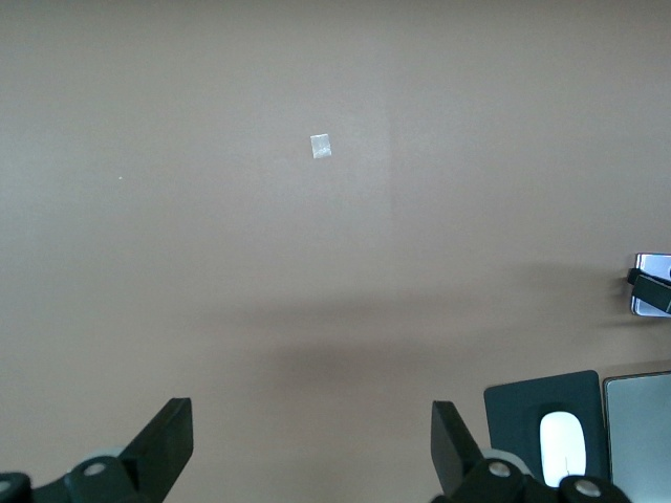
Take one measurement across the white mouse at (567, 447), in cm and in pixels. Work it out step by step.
Real size ≈ 6.0 cm
Endpoints: (540, 450), (584, 446)
Size in pixels = √((584 − 540)² + (450 − 446)²) = 44 px
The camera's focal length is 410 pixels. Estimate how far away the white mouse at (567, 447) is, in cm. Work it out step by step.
Depth = focal length × real size / size in pixels = 410 × 6.0 / 44 = 55.9 cm
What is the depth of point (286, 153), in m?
0.546
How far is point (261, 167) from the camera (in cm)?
54.8
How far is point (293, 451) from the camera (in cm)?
59.0
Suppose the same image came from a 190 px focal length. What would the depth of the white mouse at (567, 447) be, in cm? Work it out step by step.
Depth = focal length × real size / size in pixels = 190 × 6.0 / 44 = 25.9 cm
